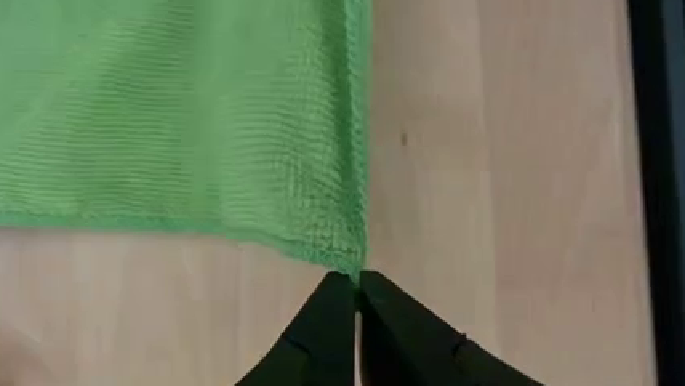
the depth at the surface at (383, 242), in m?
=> 0.172 m.
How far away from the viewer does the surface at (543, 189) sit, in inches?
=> 6.9 in.
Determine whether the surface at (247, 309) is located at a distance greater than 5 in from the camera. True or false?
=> True.
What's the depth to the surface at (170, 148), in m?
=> 0.170 m.
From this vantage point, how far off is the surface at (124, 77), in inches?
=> 6.7 in.
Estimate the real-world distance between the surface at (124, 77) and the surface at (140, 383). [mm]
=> 103 mm.
